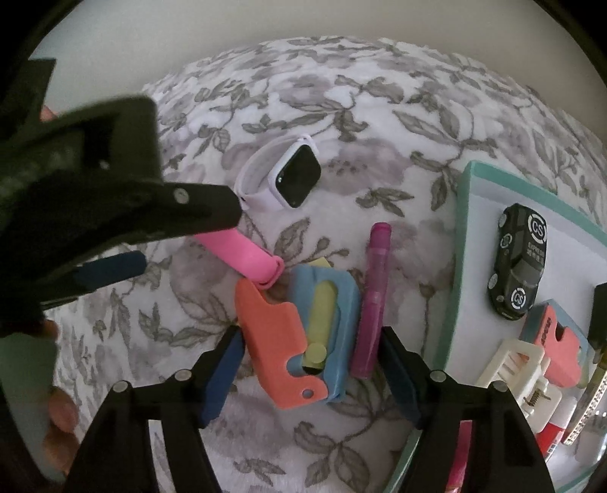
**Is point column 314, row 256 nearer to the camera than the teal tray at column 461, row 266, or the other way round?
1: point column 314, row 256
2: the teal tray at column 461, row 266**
2

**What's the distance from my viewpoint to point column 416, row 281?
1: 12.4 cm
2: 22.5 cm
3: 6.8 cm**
1

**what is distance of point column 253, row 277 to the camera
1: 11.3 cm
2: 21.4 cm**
1

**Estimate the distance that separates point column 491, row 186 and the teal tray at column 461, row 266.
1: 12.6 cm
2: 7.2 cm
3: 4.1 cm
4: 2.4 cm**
2

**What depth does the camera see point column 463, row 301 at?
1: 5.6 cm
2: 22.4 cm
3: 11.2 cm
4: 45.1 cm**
3

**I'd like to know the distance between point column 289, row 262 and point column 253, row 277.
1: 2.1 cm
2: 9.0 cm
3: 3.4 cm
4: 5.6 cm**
3

